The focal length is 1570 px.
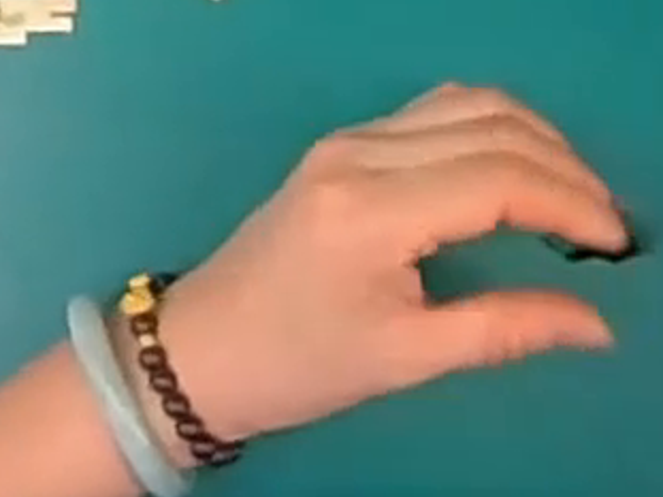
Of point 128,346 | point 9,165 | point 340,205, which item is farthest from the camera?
point 9,165

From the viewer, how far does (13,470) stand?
42.9 centimetres

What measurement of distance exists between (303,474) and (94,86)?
0.441 ft

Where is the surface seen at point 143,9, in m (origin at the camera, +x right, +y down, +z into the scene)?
(-0.056, -0.072, 0.471)

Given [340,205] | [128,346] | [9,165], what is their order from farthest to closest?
[9,165]
[128,346]
[340,205]

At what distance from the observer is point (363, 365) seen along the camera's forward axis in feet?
1.314

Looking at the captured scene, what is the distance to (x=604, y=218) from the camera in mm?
393

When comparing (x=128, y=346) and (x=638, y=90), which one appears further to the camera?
(x=638, y=90)

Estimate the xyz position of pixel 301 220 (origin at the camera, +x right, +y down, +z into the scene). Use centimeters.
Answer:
(-0.7, -0.7, 38.2)

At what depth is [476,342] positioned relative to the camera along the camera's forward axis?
0.400 meters

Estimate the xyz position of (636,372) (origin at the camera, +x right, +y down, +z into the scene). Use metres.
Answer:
(0.100, 0.041, 0.513)

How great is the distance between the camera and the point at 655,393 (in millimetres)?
512

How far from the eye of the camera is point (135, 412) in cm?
41.3

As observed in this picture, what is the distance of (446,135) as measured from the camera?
397mm

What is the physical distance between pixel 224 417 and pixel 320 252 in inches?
2.28

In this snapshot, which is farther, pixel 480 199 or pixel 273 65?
pixel 273 65

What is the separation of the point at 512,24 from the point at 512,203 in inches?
4.92

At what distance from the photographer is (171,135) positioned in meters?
0.477

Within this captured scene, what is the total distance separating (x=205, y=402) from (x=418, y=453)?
108 mm

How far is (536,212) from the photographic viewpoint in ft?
1.261

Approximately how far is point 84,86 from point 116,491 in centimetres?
12.3

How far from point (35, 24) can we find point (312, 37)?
83 millimetres
